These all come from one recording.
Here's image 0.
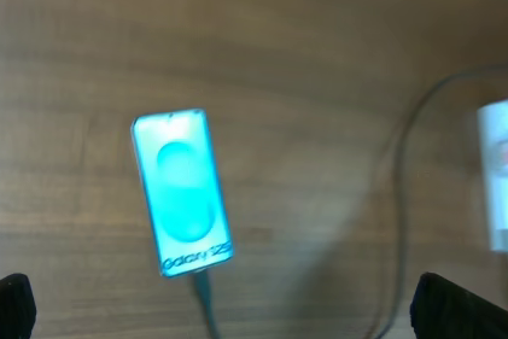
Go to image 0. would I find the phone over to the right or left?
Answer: left
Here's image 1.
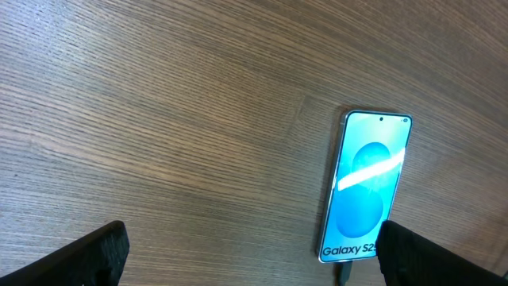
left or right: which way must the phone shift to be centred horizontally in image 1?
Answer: left
